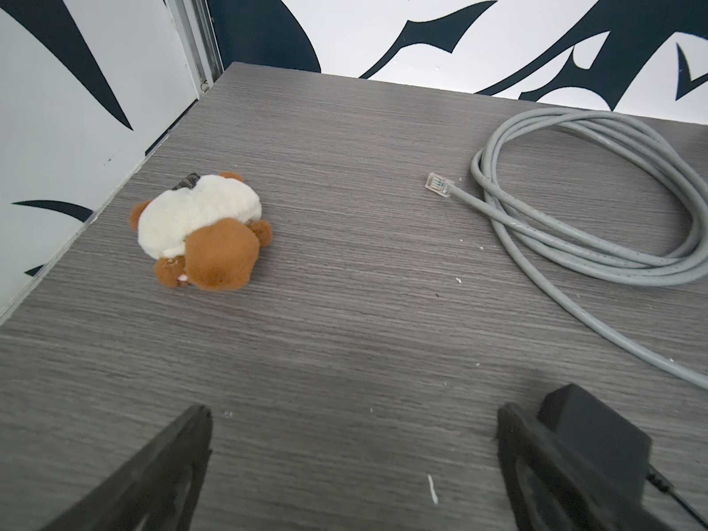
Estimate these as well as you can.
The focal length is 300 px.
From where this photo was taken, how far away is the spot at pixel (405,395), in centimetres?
16.0cm
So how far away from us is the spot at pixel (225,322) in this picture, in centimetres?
17.7cm
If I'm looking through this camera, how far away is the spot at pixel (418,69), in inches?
15.1in
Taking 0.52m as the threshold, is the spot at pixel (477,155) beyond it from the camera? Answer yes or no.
no
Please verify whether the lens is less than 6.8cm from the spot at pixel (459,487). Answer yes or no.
no
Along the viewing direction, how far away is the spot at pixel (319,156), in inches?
10.9in
